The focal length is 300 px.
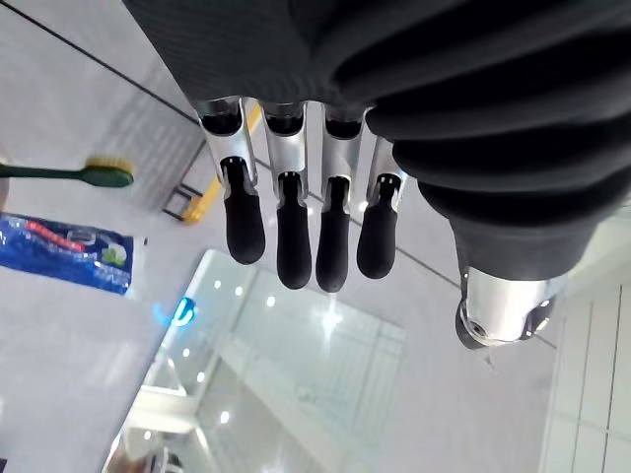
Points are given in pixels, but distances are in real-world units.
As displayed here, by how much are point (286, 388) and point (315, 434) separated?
14.3 cm

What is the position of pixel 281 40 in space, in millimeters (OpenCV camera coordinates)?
(-9, -45, 64)

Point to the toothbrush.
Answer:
[70, 176]

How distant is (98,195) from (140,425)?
0.368 metres

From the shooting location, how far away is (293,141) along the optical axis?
137 millimetres

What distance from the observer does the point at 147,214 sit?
1.591 ft

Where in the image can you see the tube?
(64,256)

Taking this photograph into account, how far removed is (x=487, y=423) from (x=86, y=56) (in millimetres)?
1463

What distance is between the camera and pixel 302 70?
7.0cm

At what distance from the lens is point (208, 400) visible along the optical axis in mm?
532

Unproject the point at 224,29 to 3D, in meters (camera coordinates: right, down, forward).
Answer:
(-0.023, -0.049, 0.066)

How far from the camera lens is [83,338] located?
0.437 m

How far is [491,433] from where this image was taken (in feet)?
3.478

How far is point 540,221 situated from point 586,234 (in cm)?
1.2

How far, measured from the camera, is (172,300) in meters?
0.504

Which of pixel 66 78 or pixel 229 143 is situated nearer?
pixel 229 143

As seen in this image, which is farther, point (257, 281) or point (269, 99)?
point (257, 281)

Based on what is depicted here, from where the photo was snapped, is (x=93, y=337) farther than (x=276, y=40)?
Yes

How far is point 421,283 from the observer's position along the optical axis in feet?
2.814
